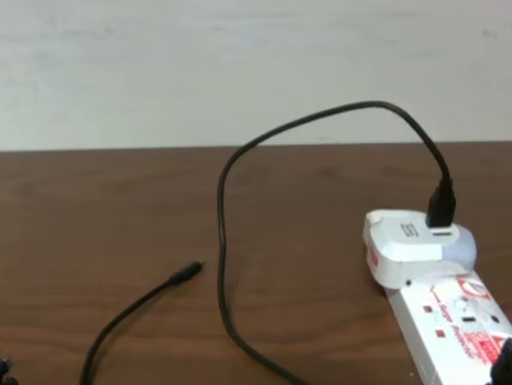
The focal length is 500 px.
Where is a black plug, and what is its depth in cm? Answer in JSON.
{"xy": [442, 198], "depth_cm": 33.5}
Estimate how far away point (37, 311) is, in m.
0.37
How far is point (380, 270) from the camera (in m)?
0.34
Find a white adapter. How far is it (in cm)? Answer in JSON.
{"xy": [456, 329], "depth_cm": 30.6}
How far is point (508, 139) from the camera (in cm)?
62.0
